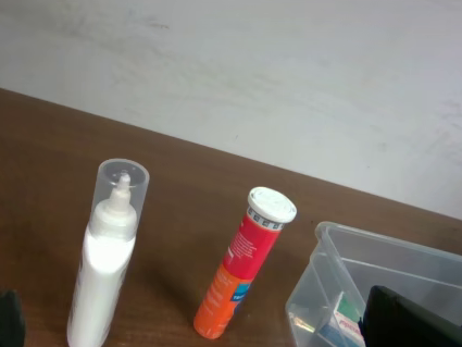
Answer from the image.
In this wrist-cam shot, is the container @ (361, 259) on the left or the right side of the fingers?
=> right
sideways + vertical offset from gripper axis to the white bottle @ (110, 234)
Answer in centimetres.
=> left: 4.8 cm, down: 4.2 cm
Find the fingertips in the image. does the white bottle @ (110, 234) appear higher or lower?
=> higher
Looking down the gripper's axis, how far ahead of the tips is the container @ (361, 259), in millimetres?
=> 192 mm
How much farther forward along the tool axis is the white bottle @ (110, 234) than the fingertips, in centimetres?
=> 9.6 cm
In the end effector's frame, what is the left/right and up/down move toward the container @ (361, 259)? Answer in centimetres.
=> right: 15.4 cm, down: 13.6 cm
